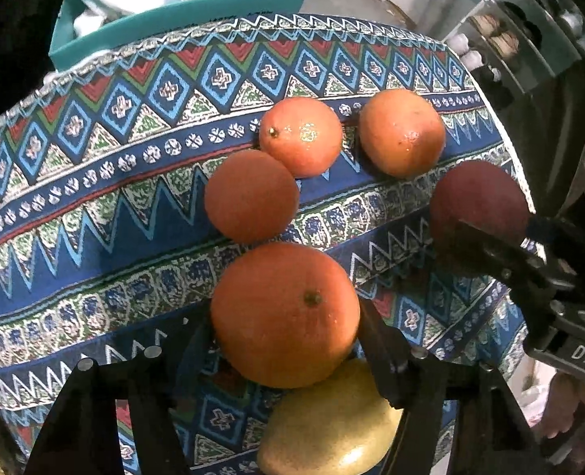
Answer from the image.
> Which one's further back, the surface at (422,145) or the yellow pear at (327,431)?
surface at (422,145)
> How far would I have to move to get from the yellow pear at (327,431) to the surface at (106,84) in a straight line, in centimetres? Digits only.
23.3
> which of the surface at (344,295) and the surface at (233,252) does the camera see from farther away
surface at (233,252)
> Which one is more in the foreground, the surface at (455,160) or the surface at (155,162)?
surface at (155,162)
